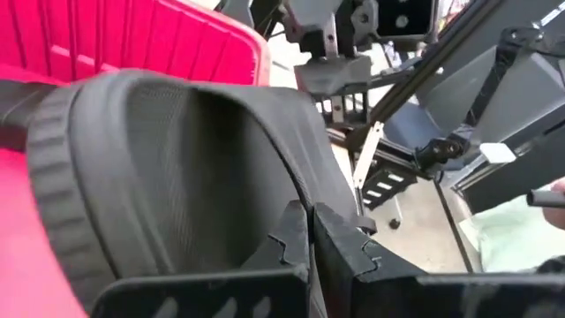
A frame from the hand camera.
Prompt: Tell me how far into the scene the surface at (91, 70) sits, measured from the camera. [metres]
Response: 0.43 meters.

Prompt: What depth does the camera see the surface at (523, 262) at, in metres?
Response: 1.83 meters.

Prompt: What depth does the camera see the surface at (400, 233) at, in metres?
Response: 1.92 meters.

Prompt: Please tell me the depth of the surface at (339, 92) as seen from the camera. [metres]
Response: 0.23 meters.

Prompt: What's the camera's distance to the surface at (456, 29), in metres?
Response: 0.48 meters.

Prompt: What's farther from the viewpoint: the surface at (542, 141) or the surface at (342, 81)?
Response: The surface at (542, 141).

